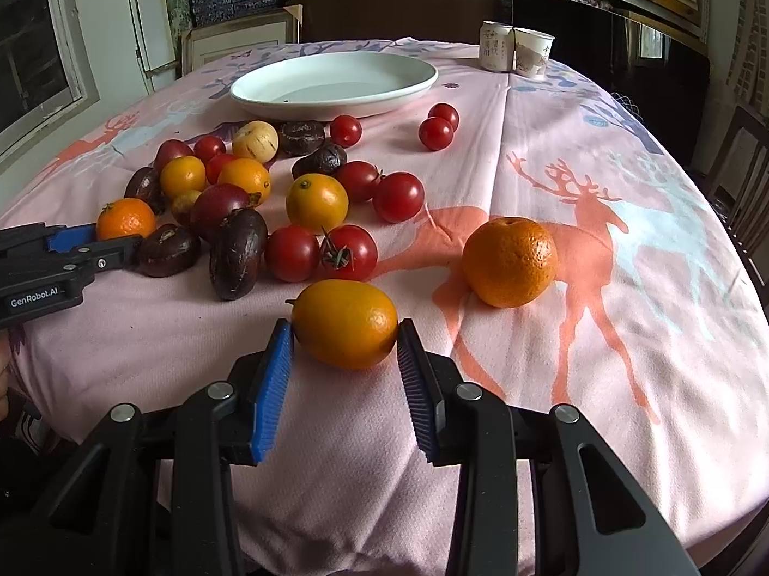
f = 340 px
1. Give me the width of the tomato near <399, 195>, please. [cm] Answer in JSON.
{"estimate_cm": 3.2}
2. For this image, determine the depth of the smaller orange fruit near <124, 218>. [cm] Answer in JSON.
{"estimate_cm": 18.5}
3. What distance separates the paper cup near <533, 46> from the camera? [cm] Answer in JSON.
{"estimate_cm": 42.5}
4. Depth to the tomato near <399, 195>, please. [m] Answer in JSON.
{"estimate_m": 0.197}
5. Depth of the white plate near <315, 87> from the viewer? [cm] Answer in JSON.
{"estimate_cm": 42.9}
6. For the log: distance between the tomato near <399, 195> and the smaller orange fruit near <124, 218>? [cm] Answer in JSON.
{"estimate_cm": 17.8}
